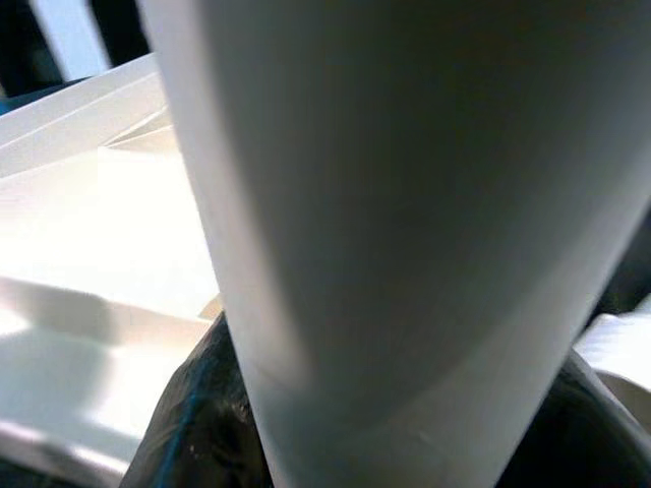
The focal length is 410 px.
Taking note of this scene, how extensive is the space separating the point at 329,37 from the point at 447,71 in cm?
1.2

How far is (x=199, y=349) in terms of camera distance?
0.07 m

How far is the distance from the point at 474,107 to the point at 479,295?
23 millimetres

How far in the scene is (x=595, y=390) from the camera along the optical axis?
6.3 centimetres

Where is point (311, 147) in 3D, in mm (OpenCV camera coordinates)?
(-2, -10, 46)

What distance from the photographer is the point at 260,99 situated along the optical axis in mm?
46

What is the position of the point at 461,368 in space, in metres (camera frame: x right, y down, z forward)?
(0.019, 0.018, 0.057)

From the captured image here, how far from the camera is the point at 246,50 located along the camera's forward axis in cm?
4.5

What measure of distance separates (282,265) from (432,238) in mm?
19

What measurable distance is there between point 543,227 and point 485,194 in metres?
0.01

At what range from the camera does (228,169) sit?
0.06 meters

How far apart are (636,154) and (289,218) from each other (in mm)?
46

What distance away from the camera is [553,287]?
5.8 centimetres

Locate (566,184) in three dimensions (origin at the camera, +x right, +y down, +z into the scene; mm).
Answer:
(29, -7, 49)

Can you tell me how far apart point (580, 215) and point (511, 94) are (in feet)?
0.07

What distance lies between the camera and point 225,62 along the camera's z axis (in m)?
0.05

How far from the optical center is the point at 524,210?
48mm

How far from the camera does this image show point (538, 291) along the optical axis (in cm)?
5.6
